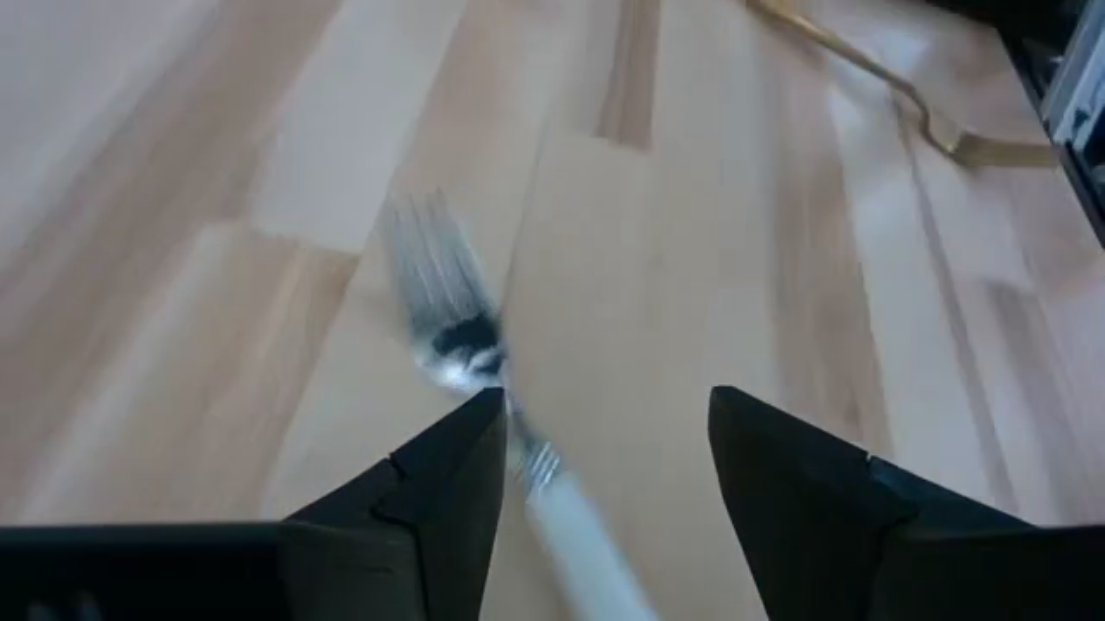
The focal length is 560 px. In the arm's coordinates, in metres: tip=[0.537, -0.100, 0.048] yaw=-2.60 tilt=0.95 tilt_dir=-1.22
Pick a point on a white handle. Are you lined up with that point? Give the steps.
White handle: at (596, 575)
Going straight down, the gripper lands at: (551, 481)
Error right in the picture ≈ 0.012 m
Error up in the picture ≈ -0.022 m
Picture right, in the arm's axes = (cos(yaw), sin(yaw)) = (cos(-2.60), sin(-2.60)) = (-0.857, -0.516)
Picture up, in the arm's axes = (-sin(yaw), cos(yaw)) = (0.516, -0.857)
Move = error right × picture right + error up × picture up = 0.012 × (-0.857, -0.516) + (-0.022) × (0.516, -0.857) = (-0.022, 0.013) m
Target = tip + move = (0.537, -0.100) + (-0.022, 0.013) = (0.515, -0.087) m
Length of the move = √((-0.022)² + 0.013²) = 0.026 m
Lined up (within 0.02 m)? 0.026 ≥ 0.02, so no
